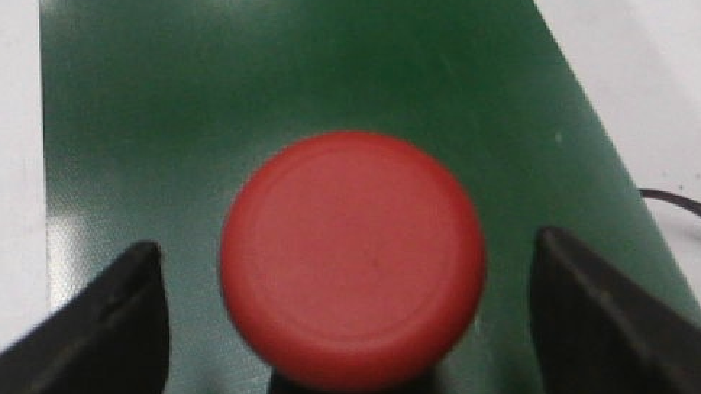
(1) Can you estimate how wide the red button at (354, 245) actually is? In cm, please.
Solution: 4.1
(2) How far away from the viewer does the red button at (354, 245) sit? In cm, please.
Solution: 11.0
